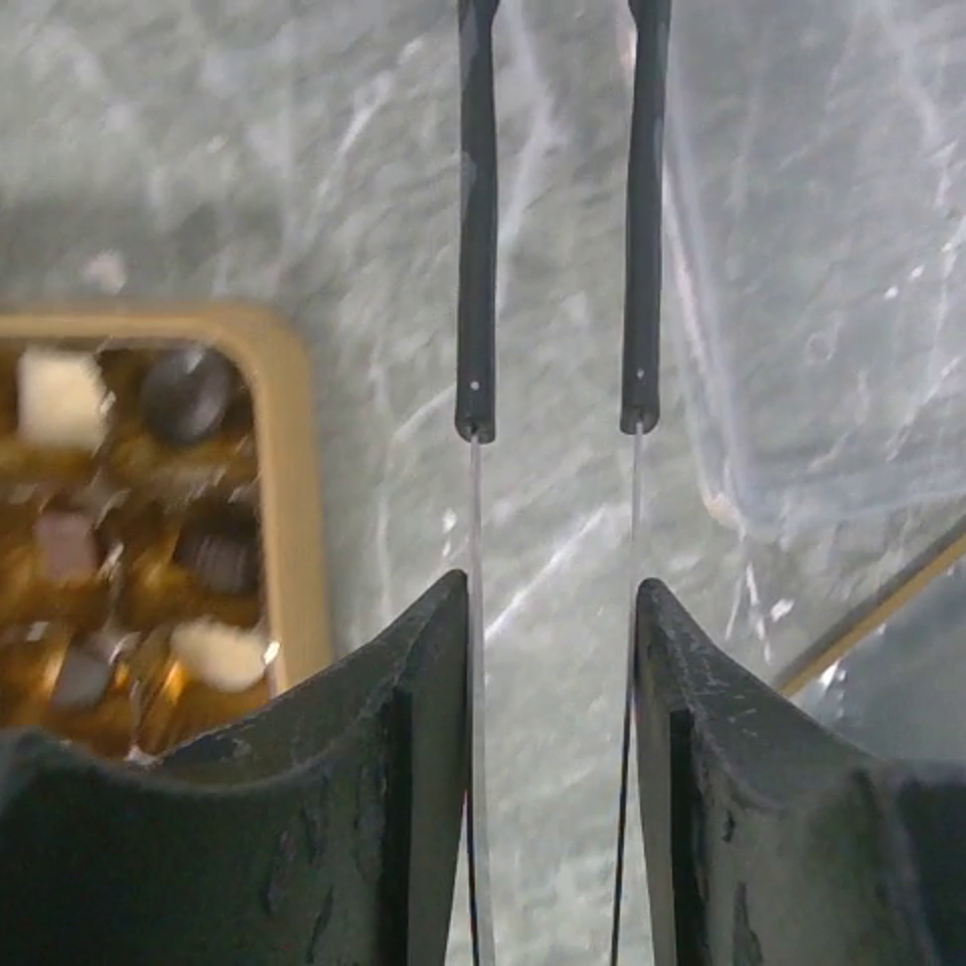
Does 15 cm of forward motion undershoot the chocolate seen at (x=190, y=383), in terms of where the gripper's fingertips end up?
Answer: no
In the photo, do the fingertips sit to the right or to the left of the chocolate seen at (x=190, y=383)?
Answer: right
